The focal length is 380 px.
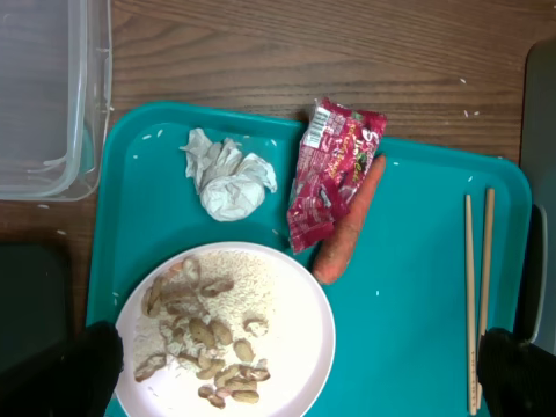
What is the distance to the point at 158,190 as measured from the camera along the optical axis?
0.317 meters

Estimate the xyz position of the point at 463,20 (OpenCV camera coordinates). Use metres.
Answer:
(0.189, -0.191, 0.369)

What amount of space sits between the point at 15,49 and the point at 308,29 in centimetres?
23.3

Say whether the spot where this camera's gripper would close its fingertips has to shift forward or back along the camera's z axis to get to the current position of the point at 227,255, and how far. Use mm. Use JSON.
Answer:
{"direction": "forward", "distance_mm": 226}

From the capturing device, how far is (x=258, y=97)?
1.092 feet

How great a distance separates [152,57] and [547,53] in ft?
1.255

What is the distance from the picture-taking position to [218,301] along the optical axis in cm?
32.2

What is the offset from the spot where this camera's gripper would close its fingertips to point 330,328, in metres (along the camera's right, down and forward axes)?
(0.043, 0.073, 0.239)

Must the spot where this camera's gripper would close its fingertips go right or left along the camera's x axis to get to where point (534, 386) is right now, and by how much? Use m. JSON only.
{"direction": "right", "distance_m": 0.046}

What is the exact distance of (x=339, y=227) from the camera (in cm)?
32.8

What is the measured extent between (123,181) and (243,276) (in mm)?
126

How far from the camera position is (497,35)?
0.378 metres

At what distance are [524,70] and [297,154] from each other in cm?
27.3

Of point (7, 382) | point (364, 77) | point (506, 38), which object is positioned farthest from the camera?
point (506, 38)

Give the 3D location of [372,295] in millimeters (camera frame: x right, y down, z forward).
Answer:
(93, 86, 364)

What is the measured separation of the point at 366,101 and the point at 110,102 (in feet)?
0.734

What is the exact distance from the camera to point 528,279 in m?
0.385

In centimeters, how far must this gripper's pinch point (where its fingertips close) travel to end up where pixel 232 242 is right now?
21.7

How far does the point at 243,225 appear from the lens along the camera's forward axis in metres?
0.332

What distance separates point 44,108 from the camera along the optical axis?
0.979ft

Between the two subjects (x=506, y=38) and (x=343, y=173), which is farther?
(x=506, y=38)

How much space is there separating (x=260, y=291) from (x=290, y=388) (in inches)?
3.89

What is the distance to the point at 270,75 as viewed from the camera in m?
0.334

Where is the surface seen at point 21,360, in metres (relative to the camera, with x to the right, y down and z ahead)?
(-0.198, 0.118, 0.300)

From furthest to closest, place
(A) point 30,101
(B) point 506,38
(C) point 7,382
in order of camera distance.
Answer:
(B) point 506,38 > (A) point 30,101 > (C) point 7,382

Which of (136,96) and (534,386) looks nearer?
(534,386)

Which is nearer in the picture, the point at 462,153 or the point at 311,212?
the point at 311,212
